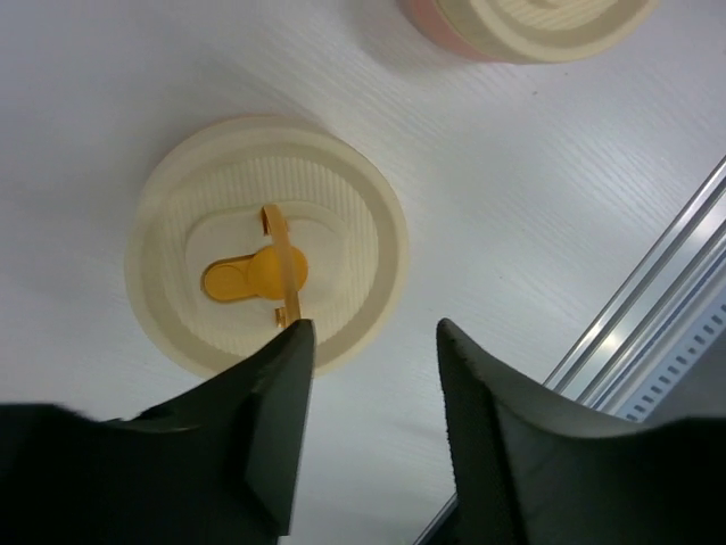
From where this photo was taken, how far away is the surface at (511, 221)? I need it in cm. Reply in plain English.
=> The range from the camera to the surface at (511, 221) is 28.0 cm.
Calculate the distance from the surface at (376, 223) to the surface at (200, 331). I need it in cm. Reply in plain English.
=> In the real scene, the surface at (376, 223) and the surface at (200, 331) are separated by 8.6 cm, point to point.
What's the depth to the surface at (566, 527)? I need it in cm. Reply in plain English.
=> The distance between the lens and the surface at (566, 527) is 5.3 cm.
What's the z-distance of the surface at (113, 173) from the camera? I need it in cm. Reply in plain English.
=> The depth at the surface at (113, 173) is 21.0 cm.
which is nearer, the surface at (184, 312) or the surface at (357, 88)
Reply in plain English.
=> Comparing the surface at (184, 312) and the surface at (357, 88), the smaller distance from the camera belongs to the surface at (184, 312).
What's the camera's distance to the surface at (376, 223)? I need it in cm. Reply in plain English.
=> The estimated depth of the surface at (376, 223) from the camera is 19.1 cm.
